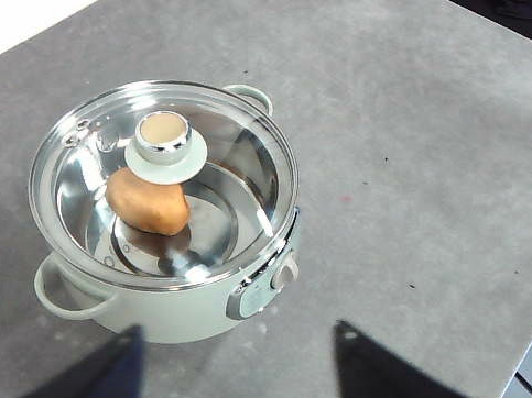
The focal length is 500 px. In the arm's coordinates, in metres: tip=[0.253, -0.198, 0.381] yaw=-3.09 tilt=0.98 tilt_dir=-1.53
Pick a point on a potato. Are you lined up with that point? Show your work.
Potato: at (148, 203)
Spot straight below the gripper: below the image
Offset right in the image: about -0.082 m
Offset up in the image: about 0.247 m
Image right, in the arm's axes = (cos(yaw), sin(yaw)) = (cos(-3.09), sin(-3.09)) = (-0.999, -0.052)
Image up, in the arm's axes = (-sin(yaw), cos(yaw)) = (0.052, -0.999)
Move = offset right * image right + offset up * image up = -0.082 * (-0.999, -0.052) + 0.247 * (0.052, -0.999) = (0.095, -0.242) m
New position = tip + move = (0.253, -0.198) + (0.095, -0.242) = (0.348, -0.440) m
Length of the move = sqrt(0.095^2 + (-0.242)^2) = 0.260 m
Lined up (within 0.02 m)? 0.260 >= 0.02, so no
